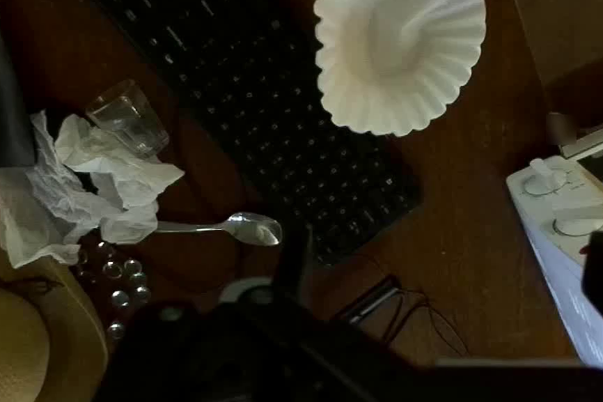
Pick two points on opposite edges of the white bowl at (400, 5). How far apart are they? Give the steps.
Real size ≈ 14.2 cm
Edges: (321, 42), (483, 36)
Size in the image = √((483 - 321)² + (42 - 36)²) = 162 px
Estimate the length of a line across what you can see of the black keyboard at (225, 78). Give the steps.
Real size ≈ 12.4 cm
Edges: (189, 109), (291, 24)
Size in the image = √((291 - 189)² + (109 - 24)²) = 133 px
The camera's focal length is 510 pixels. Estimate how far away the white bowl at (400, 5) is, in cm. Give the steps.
Distance from the camera = focal length · real size / size in the image = 510 · 14.2 / 162 = 44.7 cm
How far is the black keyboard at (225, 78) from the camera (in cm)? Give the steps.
Distance from the camera = focal length · real size / size in the image = 510 · 12.4 / 133 = 47.5 cm
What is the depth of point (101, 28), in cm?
46.6
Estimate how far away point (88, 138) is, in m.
0.477
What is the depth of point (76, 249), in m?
0.539
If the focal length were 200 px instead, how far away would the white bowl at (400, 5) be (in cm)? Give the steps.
Distance from the camera = focal length · real size / size in the image = 200 · 14.2 / 162 = 17.5 cm
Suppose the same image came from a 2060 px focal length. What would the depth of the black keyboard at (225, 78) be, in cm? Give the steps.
Distance from the camera = focal length · real size / size in the image = 2060 · 12.4 / 133 = 192.1 cm
